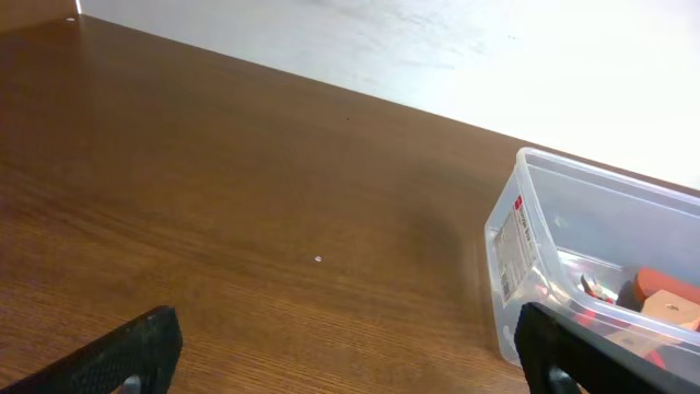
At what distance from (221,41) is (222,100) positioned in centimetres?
17.9

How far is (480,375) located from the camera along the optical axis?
259 mm

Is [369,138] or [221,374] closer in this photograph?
[221,374]

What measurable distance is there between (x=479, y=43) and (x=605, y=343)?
0.55m

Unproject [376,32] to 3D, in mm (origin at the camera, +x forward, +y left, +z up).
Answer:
(547, -41, 256)

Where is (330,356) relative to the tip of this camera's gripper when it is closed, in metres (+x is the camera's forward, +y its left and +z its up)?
(0.151, 0.013, -0.076)

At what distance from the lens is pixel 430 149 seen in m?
0.51

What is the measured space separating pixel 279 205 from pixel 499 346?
0.757ft

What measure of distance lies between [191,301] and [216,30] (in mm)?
499

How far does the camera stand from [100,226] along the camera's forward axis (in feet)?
0.94

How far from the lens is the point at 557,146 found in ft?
1.98

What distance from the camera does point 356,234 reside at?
34.4cm

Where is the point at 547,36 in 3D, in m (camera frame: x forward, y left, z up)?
(0.509, -0.285, 0.233)

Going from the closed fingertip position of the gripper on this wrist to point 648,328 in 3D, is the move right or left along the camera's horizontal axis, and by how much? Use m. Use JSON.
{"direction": "right", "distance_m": 0.169}

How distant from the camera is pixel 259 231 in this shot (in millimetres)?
320

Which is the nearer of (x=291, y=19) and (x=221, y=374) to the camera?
(x=221, y=374)

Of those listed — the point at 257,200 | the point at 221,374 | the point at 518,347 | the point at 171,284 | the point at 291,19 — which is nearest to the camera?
the point at 518,347

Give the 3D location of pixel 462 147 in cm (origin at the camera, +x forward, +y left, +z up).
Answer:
(53.4, -16.8, 7.6)

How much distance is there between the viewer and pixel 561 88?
0.55 meters

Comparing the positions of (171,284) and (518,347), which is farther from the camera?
(171,284)

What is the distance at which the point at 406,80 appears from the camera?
22.99 inches

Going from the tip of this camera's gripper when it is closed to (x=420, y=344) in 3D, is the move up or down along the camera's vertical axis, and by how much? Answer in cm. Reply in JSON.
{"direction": "down", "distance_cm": 7.7}

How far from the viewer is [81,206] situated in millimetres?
299

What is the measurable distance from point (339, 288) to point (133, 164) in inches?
9.46

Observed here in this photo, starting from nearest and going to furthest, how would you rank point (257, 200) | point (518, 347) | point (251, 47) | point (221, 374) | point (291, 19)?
point (518, 347)
point (221, 374)
point (257, 200)
point (291, 19)
point (251, 47)

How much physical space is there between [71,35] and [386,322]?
62.8cm

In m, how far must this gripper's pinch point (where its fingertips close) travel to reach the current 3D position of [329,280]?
0.20
